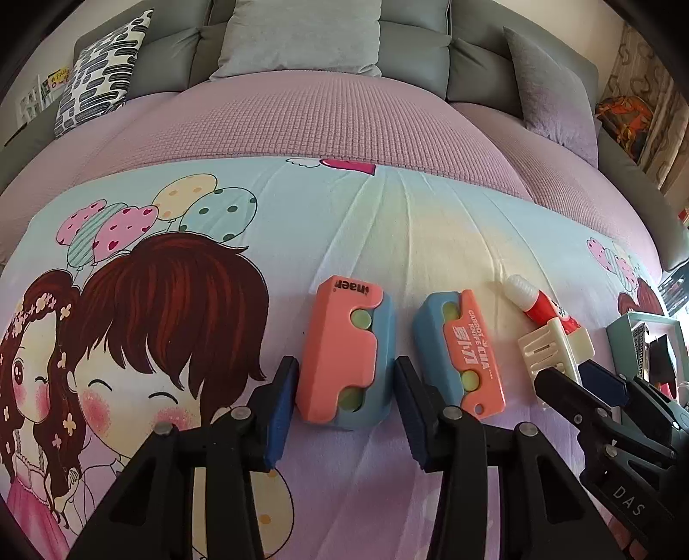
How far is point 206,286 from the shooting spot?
0.13 m

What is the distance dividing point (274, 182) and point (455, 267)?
0.15 m

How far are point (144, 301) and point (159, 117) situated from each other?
40.7cm

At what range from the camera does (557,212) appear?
31.0cm

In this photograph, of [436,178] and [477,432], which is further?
[436,178]

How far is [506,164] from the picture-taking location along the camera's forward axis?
1.060 ft

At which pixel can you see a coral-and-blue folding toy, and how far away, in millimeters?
(340, 345), 109 millimeters

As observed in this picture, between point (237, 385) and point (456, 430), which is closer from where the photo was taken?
point (456, 430)

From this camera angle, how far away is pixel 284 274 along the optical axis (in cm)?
14.4

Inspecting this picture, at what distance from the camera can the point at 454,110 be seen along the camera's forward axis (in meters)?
0.46

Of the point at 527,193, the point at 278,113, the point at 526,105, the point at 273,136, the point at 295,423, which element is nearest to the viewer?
the point at 295,423

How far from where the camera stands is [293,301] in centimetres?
13.6

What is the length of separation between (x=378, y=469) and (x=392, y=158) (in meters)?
0.28

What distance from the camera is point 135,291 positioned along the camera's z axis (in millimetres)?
123

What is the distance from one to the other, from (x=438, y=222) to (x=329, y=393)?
149mm

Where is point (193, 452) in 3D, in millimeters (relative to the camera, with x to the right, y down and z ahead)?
(-47, 48, 62)

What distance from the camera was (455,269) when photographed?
0.535 feet

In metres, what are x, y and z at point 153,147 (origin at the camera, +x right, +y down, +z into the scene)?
(-0.250, -0.197, 0.240)
